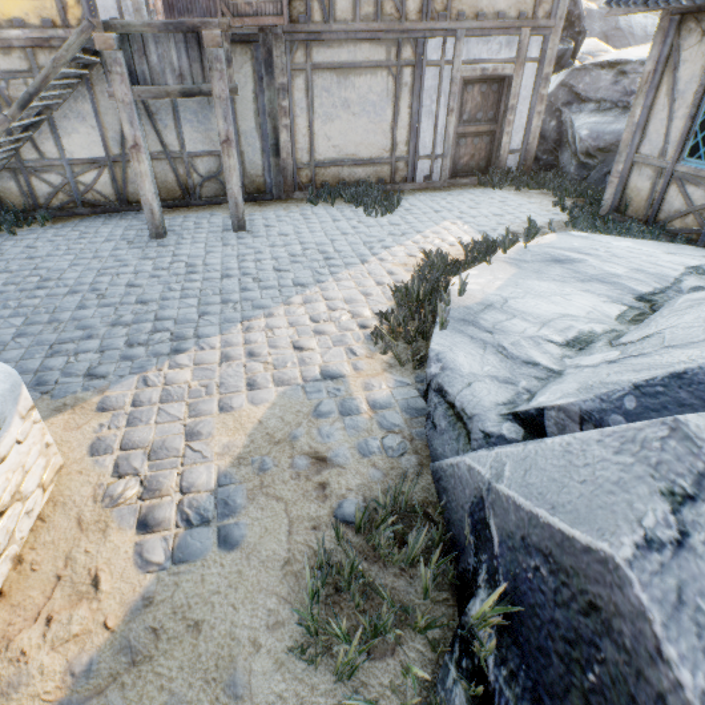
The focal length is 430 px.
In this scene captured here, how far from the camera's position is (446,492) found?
111 inches

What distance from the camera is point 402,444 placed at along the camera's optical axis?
3.32 m

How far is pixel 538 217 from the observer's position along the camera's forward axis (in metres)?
7.83

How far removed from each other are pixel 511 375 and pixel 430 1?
26.2ft

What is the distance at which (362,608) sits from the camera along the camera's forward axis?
7.60ft

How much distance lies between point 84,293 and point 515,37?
30.3ft

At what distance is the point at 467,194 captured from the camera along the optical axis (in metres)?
9.13

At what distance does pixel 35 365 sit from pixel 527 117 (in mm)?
10229

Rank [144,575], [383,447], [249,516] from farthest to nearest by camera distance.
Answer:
1. [383,447]
2. [249,516]
3. [144,575]

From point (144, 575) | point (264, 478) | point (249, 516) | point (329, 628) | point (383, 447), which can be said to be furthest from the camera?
point (383, 447)

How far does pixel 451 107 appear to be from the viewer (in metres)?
8.73

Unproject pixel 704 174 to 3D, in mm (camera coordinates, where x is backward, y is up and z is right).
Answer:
(-5948, 2423, 4730)

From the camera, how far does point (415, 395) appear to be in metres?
3.79

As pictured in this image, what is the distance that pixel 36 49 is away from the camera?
21.3 feet

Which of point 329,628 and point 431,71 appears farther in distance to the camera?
point 431,71

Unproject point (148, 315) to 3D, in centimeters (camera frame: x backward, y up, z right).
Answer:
(-486, 44, -243)

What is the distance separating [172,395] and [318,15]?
747 centimetres

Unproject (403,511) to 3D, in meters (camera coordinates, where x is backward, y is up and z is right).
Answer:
(-2.82, -1.00, 0.31)

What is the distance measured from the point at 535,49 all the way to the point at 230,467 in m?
10.0

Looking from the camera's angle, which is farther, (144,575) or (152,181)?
(152,181)

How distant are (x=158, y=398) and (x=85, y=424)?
0.59 m

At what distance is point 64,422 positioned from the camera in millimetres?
3434
